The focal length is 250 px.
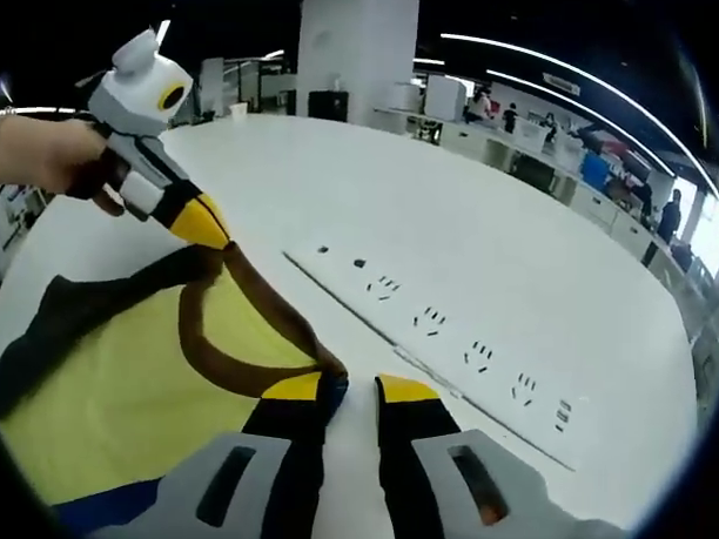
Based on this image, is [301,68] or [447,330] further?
[301,68]

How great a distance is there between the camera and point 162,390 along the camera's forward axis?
3.73 inches

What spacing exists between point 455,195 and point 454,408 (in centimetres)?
31.4

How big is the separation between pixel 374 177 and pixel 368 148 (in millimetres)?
199

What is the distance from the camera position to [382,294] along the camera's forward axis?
7.09 inches

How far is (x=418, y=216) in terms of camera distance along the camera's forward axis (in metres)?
0.278

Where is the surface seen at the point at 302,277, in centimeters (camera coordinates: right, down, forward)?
(-4.3, 0.6, 18.5)

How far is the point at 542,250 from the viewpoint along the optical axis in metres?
0.258

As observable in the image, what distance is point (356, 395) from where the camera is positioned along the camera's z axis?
4.76 inches

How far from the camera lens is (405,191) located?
33.2cm

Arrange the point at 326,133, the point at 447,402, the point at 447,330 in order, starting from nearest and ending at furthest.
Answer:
the point at 447,402 < the point at 447,330 < the point at 326,133

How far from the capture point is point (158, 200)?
121 millimetres

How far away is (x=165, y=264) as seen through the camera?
0.155m

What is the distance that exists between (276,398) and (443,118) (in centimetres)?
226.5

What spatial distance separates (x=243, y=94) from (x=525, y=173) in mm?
6070

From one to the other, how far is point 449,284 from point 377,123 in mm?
2815

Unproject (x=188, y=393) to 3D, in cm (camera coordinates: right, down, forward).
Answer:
(-9.2, 6.8, 9.9)

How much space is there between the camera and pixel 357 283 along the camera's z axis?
186 millimetres

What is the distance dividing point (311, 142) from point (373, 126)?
2328 mm

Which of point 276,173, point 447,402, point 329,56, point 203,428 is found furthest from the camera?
point 329,56

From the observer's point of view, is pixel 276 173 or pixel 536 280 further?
pixel 276 173

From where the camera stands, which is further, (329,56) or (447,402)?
(329,56)

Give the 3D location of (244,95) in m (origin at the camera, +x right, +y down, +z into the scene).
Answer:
(-2.746, -4.238, 4.483)
